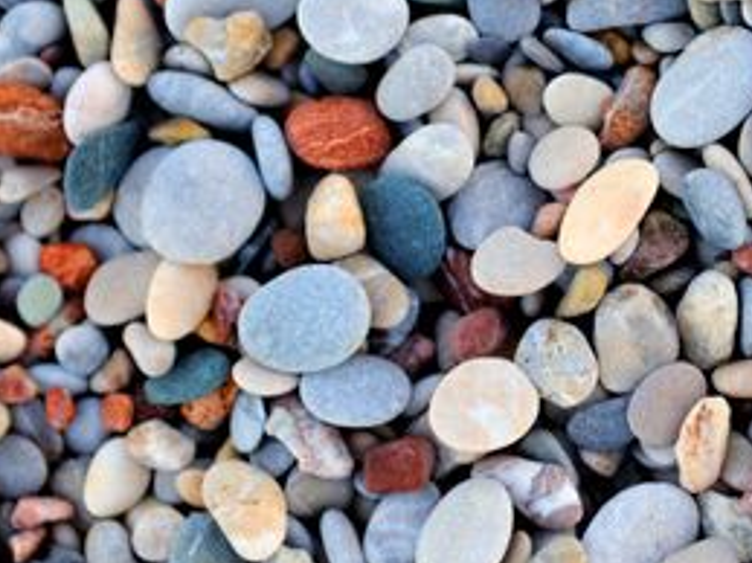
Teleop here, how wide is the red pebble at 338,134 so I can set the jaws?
about 2 centimetres
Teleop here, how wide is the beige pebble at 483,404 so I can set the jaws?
about 3 centimetres
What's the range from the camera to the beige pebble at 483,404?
about 72 centimetres
